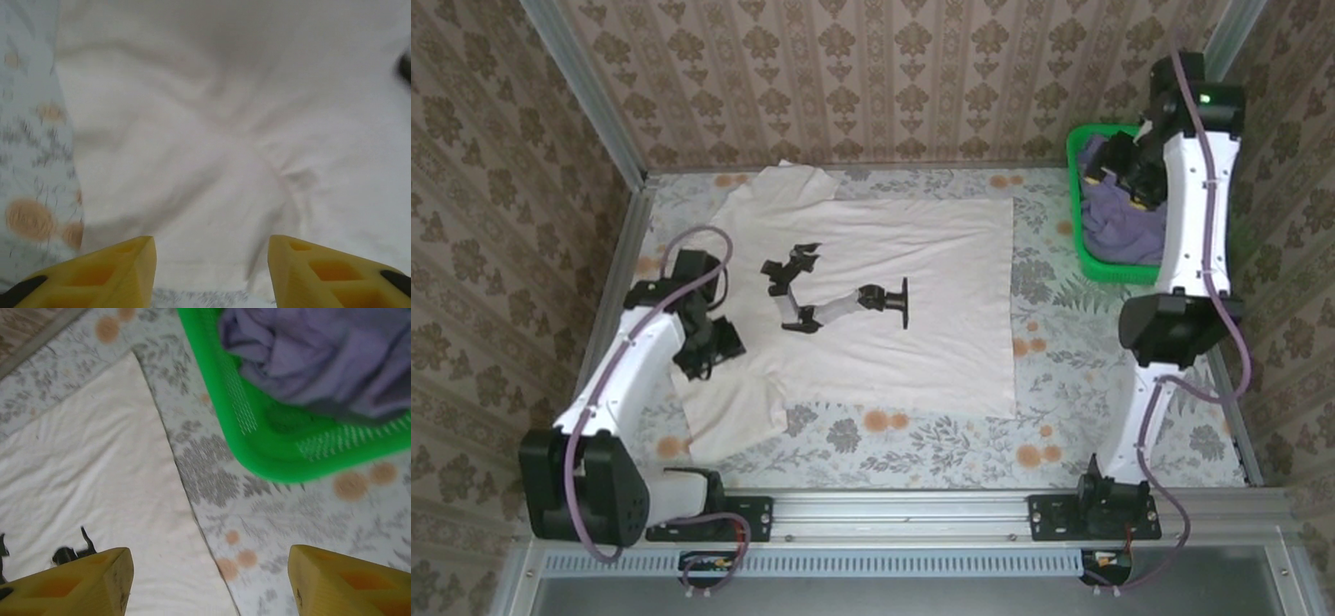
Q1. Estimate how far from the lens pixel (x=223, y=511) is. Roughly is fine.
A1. 0.37 m

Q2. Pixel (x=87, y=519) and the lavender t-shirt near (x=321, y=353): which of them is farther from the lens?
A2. pixel (x=87, y=519)

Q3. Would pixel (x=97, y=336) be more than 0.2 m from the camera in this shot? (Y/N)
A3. Y

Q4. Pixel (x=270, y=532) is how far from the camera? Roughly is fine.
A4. 0.36 m

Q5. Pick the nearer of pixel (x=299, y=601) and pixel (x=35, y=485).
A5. pixel (x=299, y=601)

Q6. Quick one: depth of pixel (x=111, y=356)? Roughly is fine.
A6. 0.38 m

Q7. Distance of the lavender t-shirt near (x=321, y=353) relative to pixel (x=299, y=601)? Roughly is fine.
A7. 0.27 m

